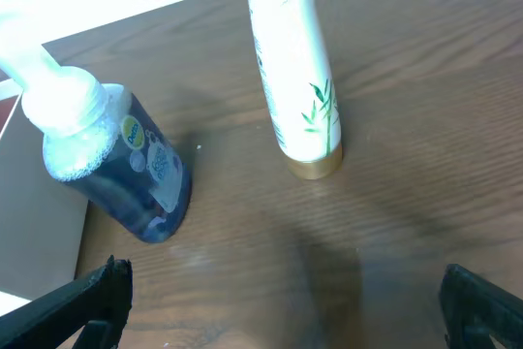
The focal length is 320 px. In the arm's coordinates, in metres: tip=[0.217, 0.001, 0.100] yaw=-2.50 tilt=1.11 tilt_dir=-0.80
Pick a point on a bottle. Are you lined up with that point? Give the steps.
Bottle: at (292, 61)
Spot straight below the gripper: below the picture
Offset right in the picture ≈ 0.003 m
Offset up in the picture ≈ 0.123 m
Picture right, in the arm's axes = (cos(yaw), sin(yaw)) = (cos(-2.50), sin(-2.50)) = (-0.801, -0.598)
Picture up, in the arm's axes = (-sin(yaw), cos(yaw)) = (0.598, -0.801)
Move = offset right * picture right + offset up * picture up = 0.003 * (-0.801, -0.598) + 0.123 * (0.598, -0.801) = (0.071, -0.100) m
Target = tip + move = (0.217, 0.001) + (0.071, -0.100) = (0.288, -0.099) m
Length of the move = sqrt(0.071^2 + (-0.100)^2) = 0.123 m
Lined up (within 0.02 m)? 0.123 >= 0.02, so no
